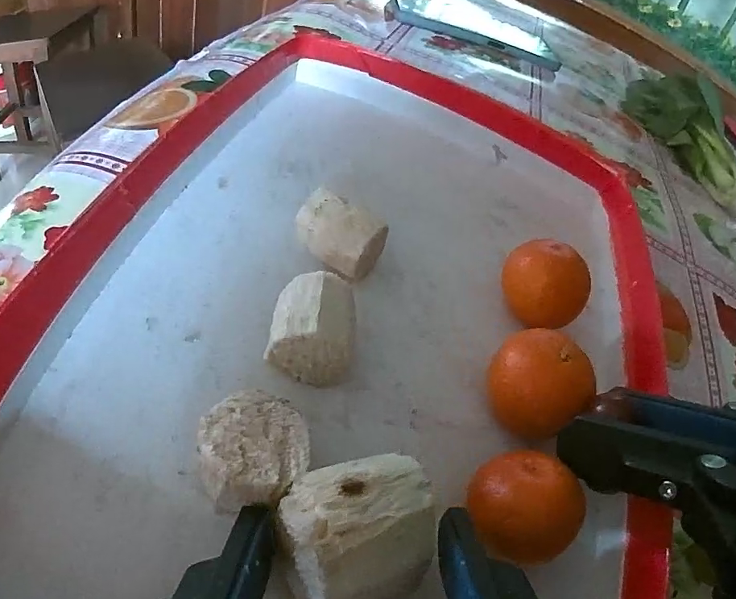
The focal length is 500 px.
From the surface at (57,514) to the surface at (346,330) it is 10 cm.
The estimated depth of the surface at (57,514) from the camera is 10 cm.
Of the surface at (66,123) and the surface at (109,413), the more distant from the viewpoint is the surface at (66,123).
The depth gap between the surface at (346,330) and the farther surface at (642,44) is 86 cm.
